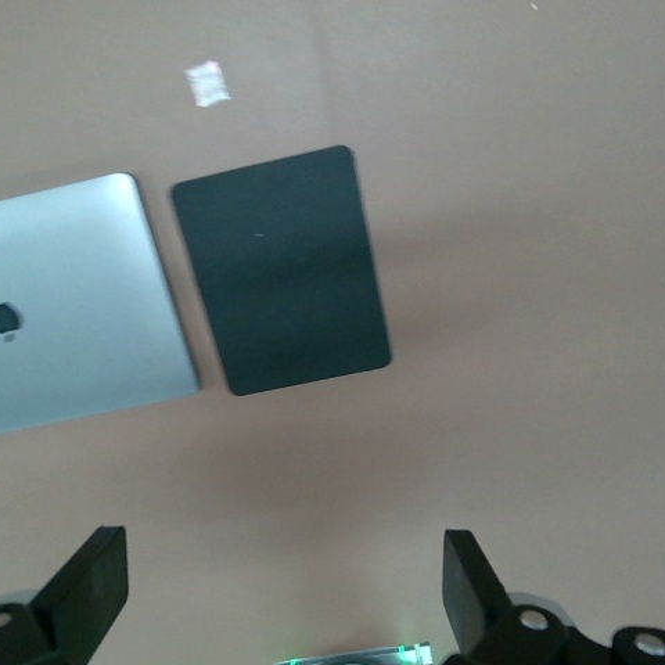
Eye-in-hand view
the small pale scrap at pixel (207, 76) lateral side vs the fingertips:
left
the small pale scrap at pixel (207, 76) offset from the jaw tips along pointing direction:
296 millimetres
TCP lateral offset to the silver laptop:
left by 262 millimetres
